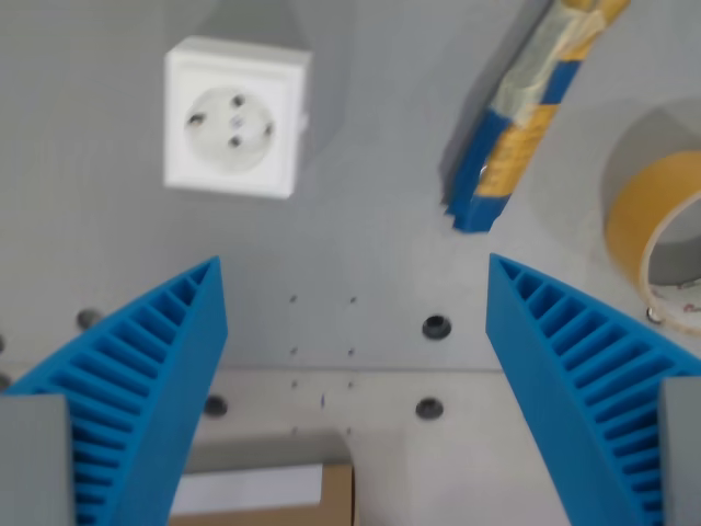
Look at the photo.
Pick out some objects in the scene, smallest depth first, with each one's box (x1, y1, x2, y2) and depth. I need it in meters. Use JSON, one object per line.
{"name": "white power socket", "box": [164, 36, 311, 198], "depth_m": 0.324}
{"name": "blue and yellow block", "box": [447, 0, 629, 233], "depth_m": 0.327}
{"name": "yellow tape roll", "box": [606, 151, 701, 335], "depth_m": 0.350}

